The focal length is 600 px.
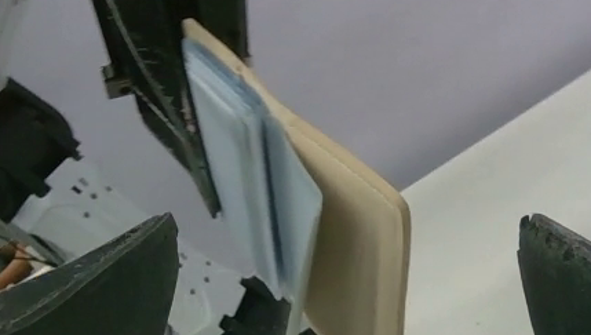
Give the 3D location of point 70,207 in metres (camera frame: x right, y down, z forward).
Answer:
(-0.178, 0.032, 0.495)

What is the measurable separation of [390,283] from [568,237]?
7.2cm

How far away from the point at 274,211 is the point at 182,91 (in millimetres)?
82

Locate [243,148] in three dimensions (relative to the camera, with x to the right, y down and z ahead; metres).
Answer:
(-0.019, -0.007, 0.225)

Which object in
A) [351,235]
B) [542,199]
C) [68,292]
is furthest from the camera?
[542,199]

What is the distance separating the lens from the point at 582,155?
0.653 metres

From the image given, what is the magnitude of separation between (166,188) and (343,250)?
0.684 meters

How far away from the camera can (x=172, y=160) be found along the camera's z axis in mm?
838

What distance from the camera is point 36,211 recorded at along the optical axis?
0.488 metres

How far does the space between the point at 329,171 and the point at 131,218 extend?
0.375 meters

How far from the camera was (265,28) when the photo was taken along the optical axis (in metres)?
0.774

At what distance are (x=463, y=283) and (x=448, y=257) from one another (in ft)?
0.173

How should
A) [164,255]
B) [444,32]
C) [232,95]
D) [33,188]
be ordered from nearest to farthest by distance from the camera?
[164,255], [232,95], [33,188], [444,32]

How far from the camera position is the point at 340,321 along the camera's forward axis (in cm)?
21.7

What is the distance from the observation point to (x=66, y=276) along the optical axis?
0.106 meters

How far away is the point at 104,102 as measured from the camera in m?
0.798

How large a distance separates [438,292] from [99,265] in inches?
22.15

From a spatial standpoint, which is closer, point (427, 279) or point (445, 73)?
point (427, 279)

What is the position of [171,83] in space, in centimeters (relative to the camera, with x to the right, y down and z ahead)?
(-5.5, -3.8, 27.6)

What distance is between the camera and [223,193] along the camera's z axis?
26.9 cm

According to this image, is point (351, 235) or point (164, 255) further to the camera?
point (351, 235)

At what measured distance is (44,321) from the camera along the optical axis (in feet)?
0.294

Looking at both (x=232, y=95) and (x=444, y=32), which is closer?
(x=232, y=95)
